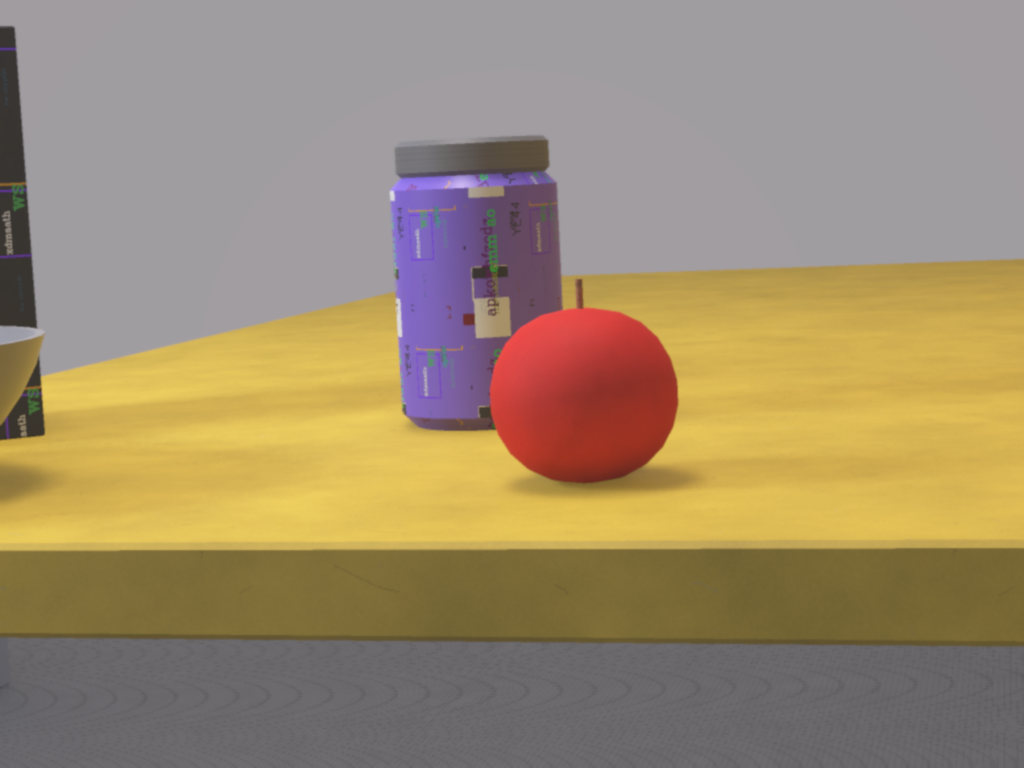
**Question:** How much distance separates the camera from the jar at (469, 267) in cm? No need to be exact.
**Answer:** Roughly 83 cm.

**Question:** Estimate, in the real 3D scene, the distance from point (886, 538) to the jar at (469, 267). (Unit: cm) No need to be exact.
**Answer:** Somewhere around 30 cm.

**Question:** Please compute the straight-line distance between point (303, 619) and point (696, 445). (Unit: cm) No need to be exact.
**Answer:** Around 21 cm.

